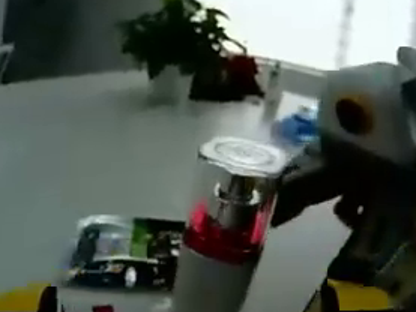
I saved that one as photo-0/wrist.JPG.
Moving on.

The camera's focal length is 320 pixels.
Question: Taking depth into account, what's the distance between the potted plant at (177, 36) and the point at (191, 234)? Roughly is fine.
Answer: 86 centimetres

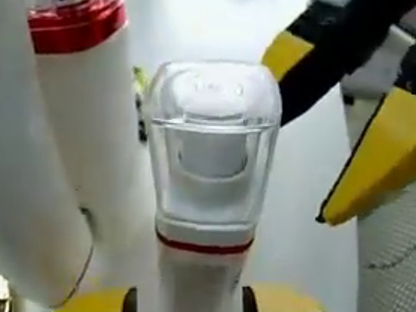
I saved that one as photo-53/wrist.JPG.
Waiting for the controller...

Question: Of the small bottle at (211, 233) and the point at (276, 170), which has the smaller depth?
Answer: the small bottle at (211, 233)

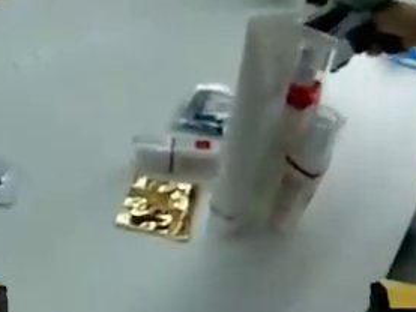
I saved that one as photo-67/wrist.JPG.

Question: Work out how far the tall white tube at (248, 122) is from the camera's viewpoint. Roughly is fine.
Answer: 18 centimetres

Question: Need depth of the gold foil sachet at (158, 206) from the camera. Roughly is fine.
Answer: 28 centimetres

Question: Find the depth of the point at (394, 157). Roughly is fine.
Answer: 39 centimetres

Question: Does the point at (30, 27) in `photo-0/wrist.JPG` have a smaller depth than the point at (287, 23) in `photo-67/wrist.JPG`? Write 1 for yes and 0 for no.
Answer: 0

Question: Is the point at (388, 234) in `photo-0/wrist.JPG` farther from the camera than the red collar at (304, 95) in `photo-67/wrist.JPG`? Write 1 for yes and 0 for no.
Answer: 0

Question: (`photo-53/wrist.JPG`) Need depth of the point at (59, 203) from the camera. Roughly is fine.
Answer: 9 centimetres

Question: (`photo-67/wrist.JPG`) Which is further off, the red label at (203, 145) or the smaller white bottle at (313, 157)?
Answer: the red label

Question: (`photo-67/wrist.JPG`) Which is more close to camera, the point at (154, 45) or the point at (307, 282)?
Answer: the point at (307, 282)

